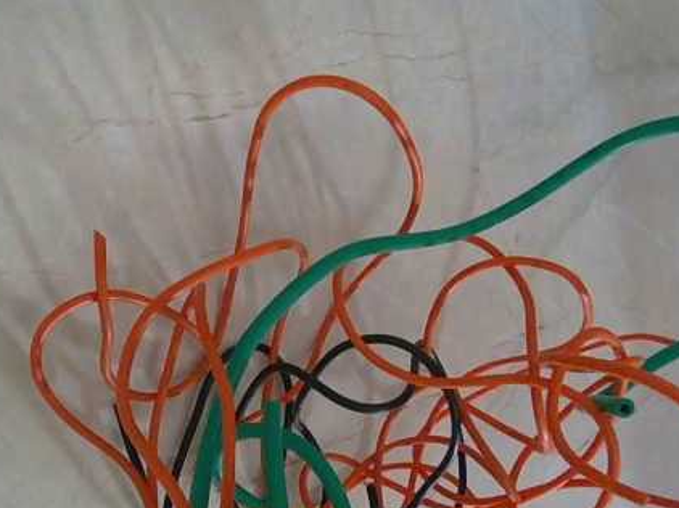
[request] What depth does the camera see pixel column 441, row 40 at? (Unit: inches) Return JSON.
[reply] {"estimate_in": 6.5}
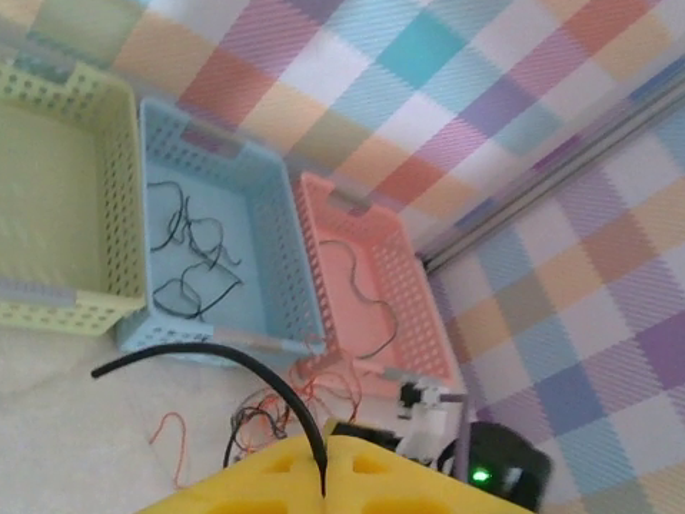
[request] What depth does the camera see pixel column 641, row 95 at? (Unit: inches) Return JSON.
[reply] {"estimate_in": 34.3}
